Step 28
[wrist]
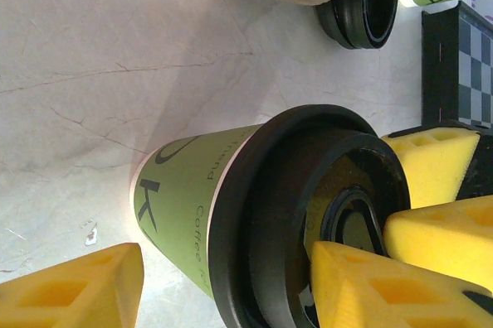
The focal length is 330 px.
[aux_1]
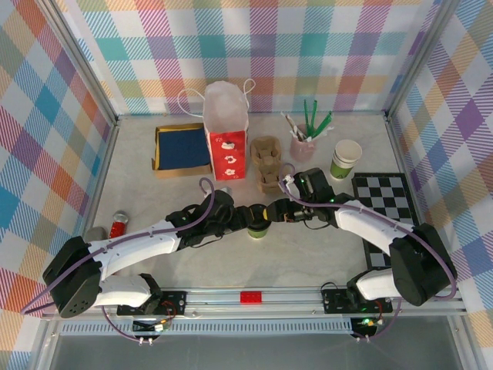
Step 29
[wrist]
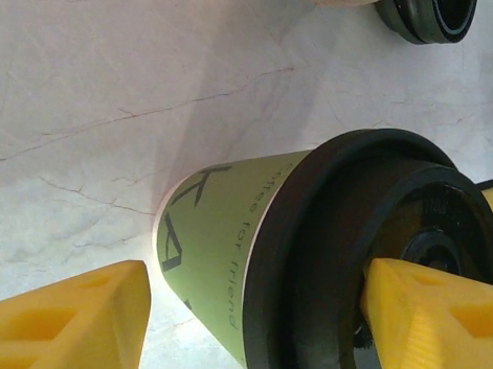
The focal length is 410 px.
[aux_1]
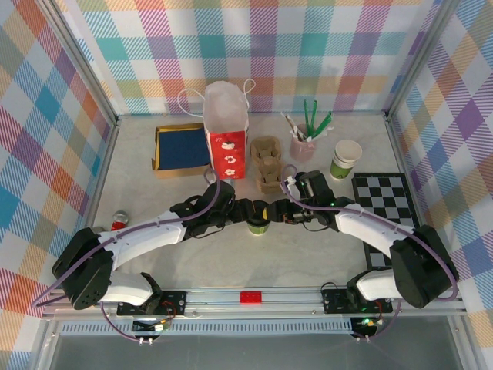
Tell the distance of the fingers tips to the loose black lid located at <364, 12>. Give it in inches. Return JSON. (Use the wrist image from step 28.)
{"answer_in": 9.0}
